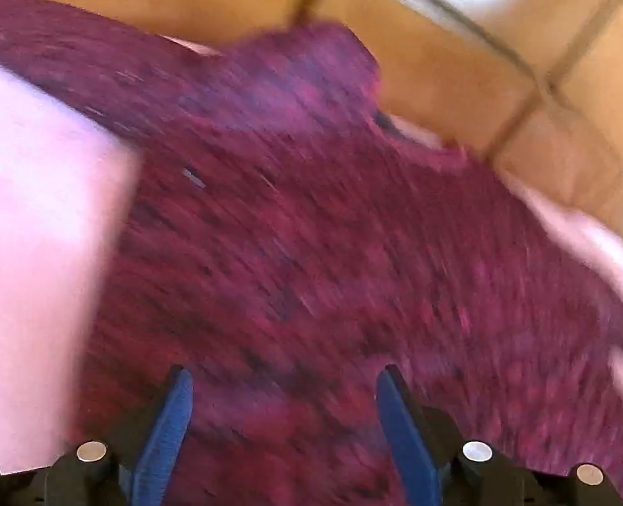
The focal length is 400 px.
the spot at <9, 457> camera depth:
9 cm
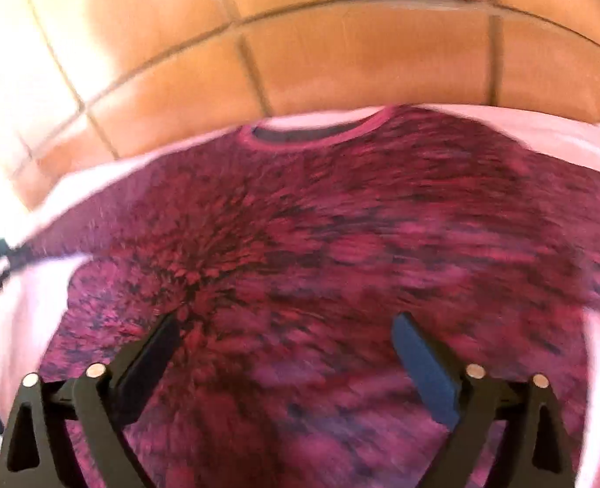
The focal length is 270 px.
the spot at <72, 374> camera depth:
14 cm
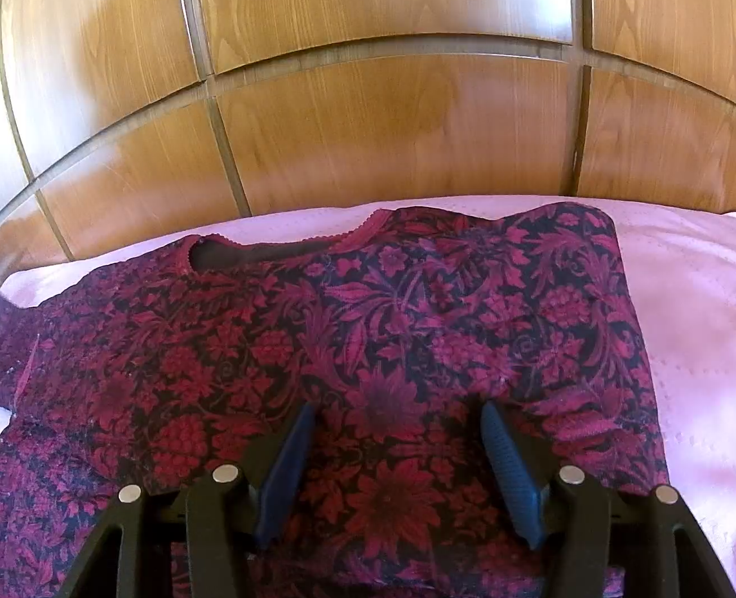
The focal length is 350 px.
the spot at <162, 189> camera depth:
37 cm
